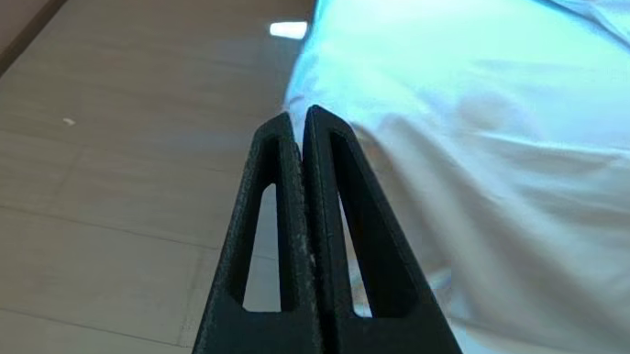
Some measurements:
distance camera to the spot at <608, 25>: 55.0cm
the spot at <116, 229> compared to the spot at <620, 194>, nearer: the spot at <620, 194>
d(the spot at <620, 194>, the spot at <116, 229>): 79.4cm
more remote of the spot at <131, 130> and the spot at <32, 205>: the spot at <131, 130>
depth reading for the spot at <82, 95>: 127.5cm
3D dist the spot at <131, 130> to the spot at <608, 25>: 93.2cm
the spot at <35, 338> distance to camera: 85.0cm
range the spot at <35, 338> to the spot at <82, 95>: 60.8cm
